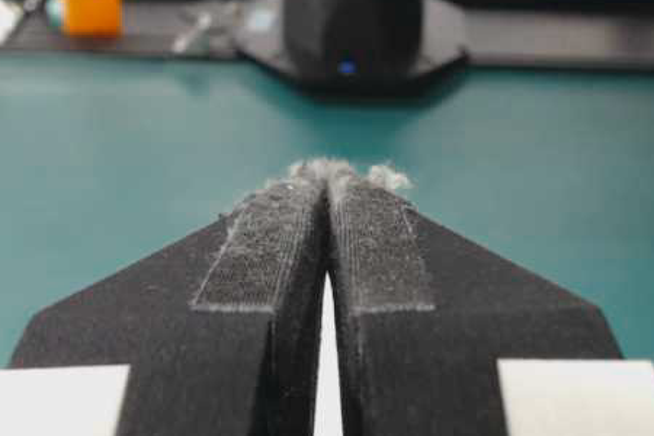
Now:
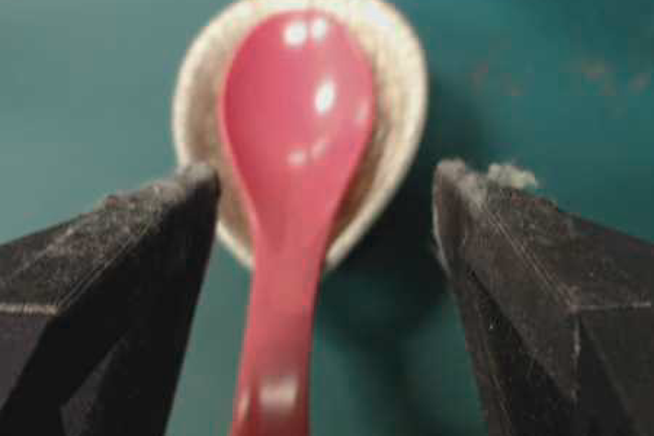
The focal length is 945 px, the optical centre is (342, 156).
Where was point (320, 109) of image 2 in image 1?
out of view
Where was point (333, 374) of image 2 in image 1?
out of view
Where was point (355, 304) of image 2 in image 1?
out of view
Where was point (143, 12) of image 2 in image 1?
out of view
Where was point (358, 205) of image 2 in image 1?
out of view
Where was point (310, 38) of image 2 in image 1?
out of view
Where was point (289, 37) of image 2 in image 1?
out of view
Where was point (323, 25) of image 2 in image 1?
out of view
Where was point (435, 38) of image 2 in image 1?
out of view
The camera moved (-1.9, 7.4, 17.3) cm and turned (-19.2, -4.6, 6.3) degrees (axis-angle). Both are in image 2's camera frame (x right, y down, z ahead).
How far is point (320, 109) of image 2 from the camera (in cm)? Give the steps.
In image 1: out of view, so can't triangulate
Depth by eye ≈ 23.5 cm
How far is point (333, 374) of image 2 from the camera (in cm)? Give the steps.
In image 1: out of view, so can't triangulate
Depth by eye ≈ 20.7 cm
